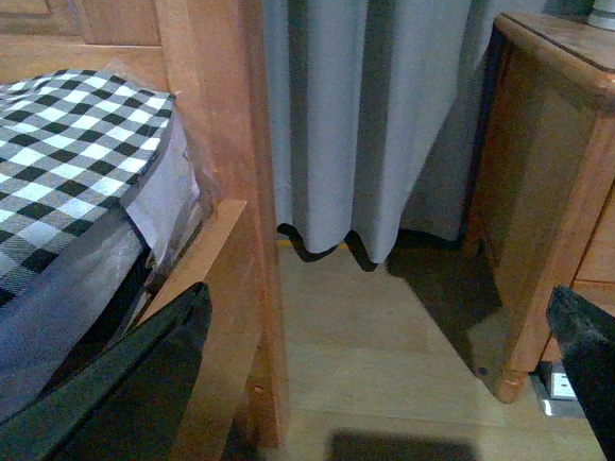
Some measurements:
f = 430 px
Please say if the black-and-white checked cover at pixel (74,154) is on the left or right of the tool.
left

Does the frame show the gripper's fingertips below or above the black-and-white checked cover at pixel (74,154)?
below

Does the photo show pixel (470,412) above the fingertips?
no

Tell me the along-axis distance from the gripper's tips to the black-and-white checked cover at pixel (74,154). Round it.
15 cm

